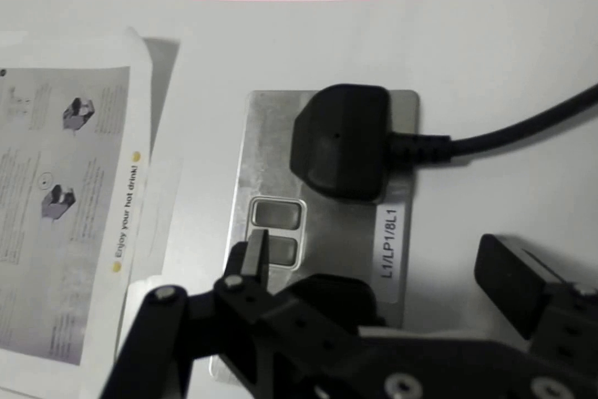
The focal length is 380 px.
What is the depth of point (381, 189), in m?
0.157
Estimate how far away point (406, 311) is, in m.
0.166
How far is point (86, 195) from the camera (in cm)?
22.4
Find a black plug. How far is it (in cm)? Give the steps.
Location: (348, 148)
Edge pixels: (329, 196), (390, 115)
Size in pixels = √((390 - 329)² + (196 - 115)²) = 101 px
Real size ≈ 4.3 cm
Distance from the camera = focal length × real size / size in pixels = 380 × 4.3 / 101 = 16.2 cm
